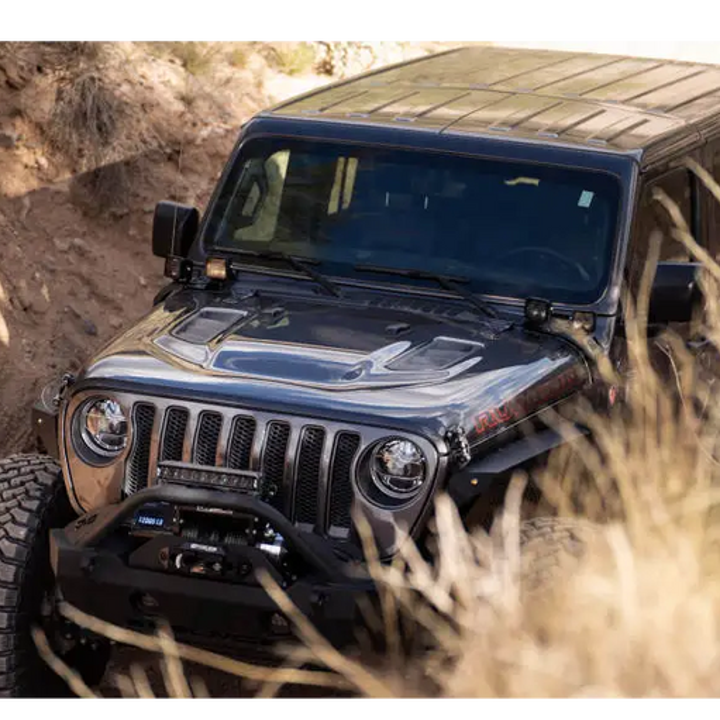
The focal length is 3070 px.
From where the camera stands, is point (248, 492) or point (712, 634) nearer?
point (712, 634)

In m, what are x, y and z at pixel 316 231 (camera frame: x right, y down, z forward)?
(-0.16, -0.48, 11.44)

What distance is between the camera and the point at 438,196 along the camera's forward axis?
11.2 m

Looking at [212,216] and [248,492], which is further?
[212,216]

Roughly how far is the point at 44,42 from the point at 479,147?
7765 millimetres

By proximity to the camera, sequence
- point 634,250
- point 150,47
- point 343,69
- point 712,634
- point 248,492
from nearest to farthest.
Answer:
point 712,634 → point 248,492 → point 634,250 → point 150,47 → point 343,69

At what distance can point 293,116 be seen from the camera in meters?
11.8

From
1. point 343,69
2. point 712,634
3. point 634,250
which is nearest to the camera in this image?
point 712,634

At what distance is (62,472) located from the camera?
10050mm

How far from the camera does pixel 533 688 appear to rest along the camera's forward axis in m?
7.46

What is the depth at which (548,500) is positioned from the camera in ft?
32.4

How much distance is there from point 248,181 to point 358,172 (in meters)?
0.52

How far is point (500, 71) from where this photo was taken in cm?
1338

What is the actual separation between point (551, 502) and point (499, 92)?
9.88ft

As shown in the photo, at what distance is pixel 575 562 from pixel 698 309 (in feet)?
4.98

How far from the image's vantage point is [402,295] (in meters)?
10.9

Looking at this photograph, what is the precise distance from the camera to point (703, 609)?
7987 millimetres

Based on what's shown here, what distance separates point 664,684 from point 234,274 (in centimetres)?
425

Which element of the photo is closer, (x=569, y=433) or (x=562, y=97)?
(x=569, y=433)

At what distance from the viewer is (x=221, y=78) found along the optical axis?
21.2m

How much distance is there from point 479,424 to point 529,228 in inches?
72.2

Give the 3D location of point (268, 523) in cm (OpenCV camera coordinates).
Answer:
(-27, 48, 895)

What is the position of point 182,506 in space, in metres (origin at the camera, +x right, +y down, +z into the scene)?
(-0.53, 0.43, 9.09)
